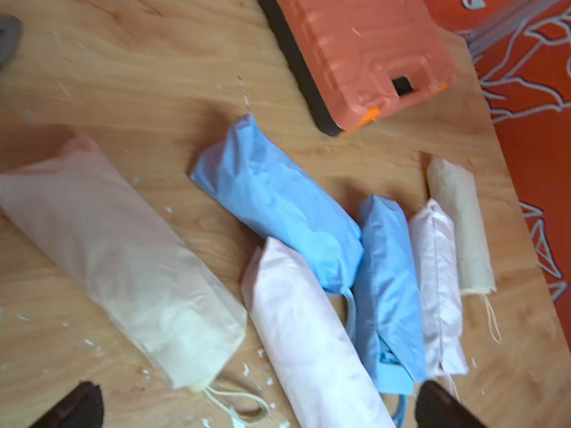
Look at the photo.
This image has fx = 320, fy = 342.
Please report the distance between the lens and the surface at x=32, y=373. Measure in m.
0.177 metres.

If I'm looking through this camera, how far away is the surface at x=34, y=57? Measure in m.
0.221 metres.

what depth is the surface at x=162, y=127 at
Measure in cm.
26.5 centimetres.

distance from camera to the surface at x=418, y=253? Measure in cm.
36.7 centimetres.

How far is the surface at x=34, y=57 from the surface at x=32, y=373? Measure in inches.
8.0 inches.

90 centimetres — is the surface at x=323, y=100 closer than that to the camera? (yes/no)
Yes.

